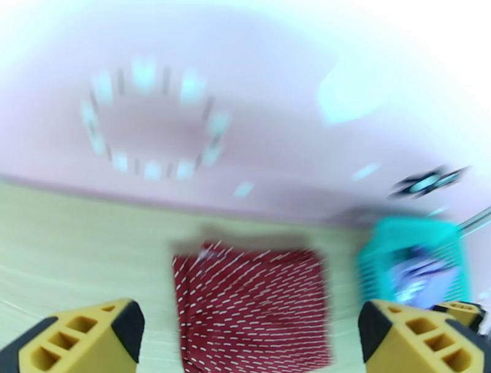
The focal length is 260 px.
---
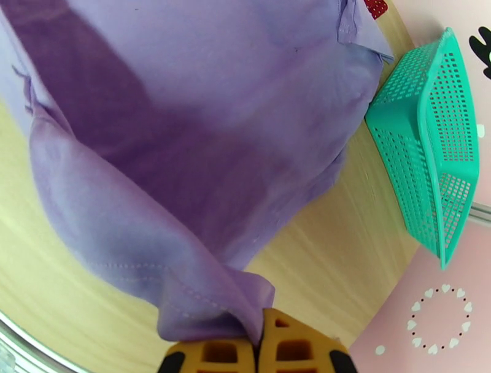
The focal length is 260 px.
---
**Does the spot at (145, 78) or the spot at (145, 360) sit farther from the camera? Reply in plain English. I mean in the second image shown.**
Comparing the spot at (145, 360) and the spot at (145, 78), the more distant object is the spot at (145, 360).

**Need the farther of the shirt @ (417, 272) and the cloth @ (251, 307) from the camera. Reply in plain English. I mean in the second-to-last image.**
In terms of distance to the camera, between the shirt @ (417, 272) and the cloth @ (251, 307) the larger belongs to the shirt.

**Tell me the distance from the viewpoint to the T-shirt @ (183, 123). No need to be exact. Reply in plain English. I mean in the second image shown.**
The z-distance from the camera to the T-shirt @ (183, 123) is 20 centimeters.

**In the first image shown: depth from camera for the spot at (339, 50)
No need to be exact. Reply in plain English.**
From where the picture was taken, the spot at (339, 50) is about 18 centimeters away.

